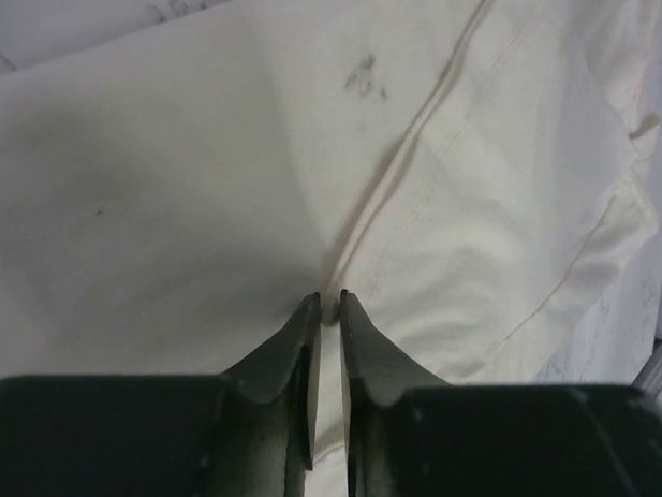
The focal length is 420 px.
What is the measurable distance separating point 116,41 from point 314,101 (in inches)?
2.30

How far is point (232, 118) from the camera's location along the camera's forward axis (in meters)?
0.122

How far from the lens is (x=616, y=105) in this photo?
26.9 centimetres

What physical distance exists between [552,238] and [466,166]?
0.100 m

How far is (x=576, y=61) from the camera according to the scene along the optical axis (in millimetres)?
229

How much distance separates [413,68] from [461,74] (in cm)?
2.8

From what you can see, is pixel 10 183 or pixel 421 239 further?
pixel 421 239

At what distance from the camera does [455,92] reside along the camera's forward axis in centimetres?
17.4

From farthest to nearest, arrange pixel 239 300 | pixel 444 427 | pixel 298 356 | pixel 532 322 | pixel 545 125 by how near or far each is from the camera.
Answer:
pixel 532 322, pixel 545 125, pixel 239 300, pixel 298 356, pixel 444 427

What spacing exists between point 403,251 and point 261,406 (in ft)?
0.438

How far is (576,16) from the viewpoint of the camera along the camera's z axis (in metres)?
0.221

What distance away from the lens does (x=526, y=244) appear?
23.1cm

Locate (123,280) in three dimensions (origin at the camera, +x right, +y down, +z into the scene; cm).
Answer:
(-5.7, 0.9, 11.5)

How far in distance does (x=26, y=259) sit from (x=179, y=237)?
1.44 inches

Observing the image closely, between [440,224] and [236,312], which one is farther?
[440,224]

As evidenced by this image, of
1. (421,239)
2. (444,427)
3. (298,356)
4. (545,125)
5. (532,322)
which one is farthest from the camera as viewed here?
(532,322)

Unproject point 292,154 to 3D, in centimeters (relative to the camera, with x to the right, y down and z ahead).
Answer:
(-1.2, -3.0, 13.6)

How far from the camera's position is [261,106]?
0.415 ft

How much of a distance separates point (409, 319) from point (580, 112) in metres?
0.167

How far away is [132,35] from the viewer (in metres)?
0.104

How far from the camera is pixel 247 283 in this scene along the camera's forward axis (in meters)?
0.136

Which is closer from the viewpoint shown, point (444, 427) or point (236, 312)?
point (444, 427)

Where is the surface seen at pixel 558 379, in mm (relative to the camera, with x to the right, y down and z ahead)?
(184, 106, 336)
